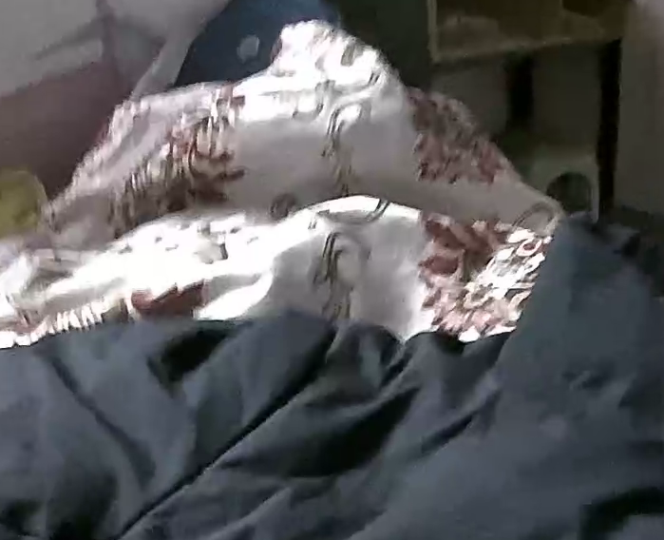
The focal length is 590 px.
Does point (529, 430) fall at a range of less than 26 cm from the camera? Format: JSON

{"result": true}

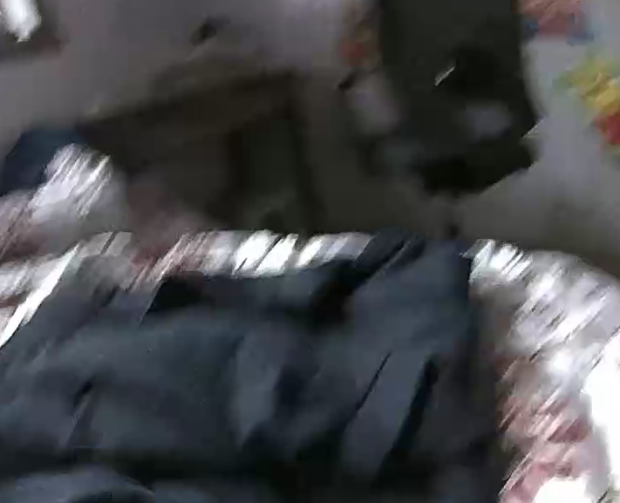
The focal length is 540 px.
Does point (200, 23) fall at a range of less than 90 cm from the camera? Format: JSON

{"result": false}

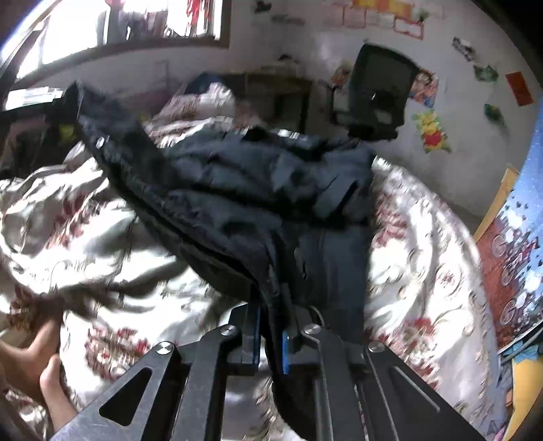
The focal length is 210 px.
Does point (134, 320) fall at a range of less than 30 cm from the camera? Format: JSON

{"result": true}

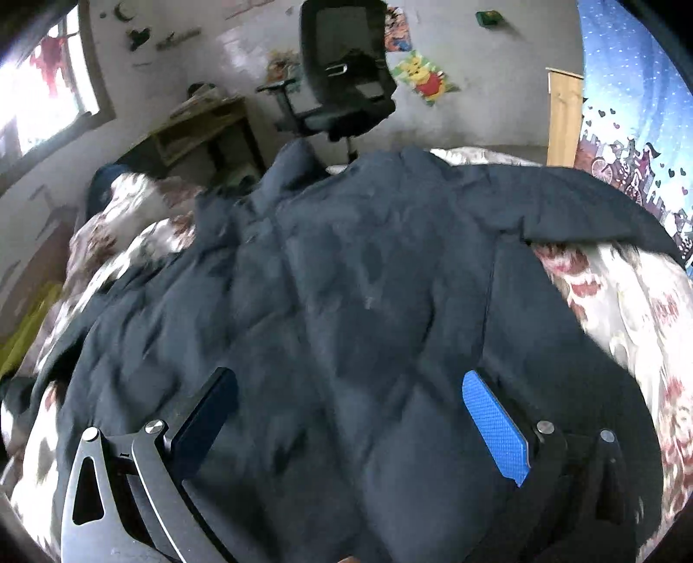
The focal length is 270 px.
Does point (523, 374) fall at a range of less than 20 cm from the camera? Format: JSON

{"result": true}

